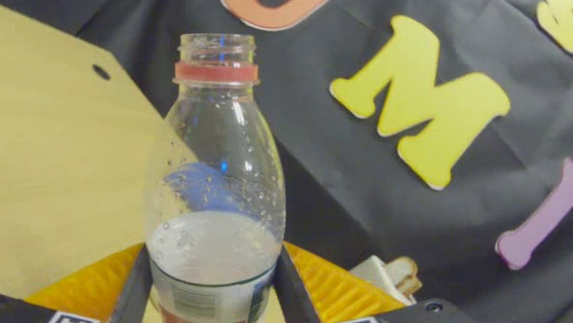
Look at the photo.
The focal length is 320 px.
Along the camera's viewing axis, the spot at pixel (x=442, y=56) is 687 millimetres out.
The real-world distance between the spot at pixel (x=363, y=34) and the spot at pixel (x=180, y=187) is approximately 779 millimetres.
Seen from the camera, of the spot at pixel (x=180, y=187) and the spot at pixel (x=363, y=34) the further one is the spot at pixel (x=363, y=34).
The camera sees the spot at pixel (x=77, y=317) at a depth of 66 millimetres.
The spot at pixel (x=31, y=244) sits 223 millimetres from the camera.
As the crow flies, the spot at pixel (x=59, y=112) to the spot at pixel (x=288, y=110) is 503 millimetres.
